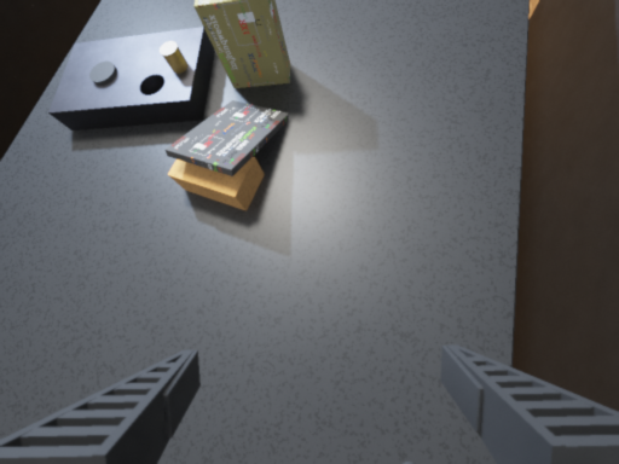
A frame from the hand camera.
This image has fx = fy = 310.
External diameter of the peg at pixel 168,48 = 23 millimeters
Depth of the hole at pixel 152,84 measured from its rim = 20 millimeters
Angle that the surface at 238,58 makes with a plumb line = 0 deg
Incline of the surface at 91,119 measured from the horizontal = 90 deg
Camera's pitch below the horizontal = 68 deg
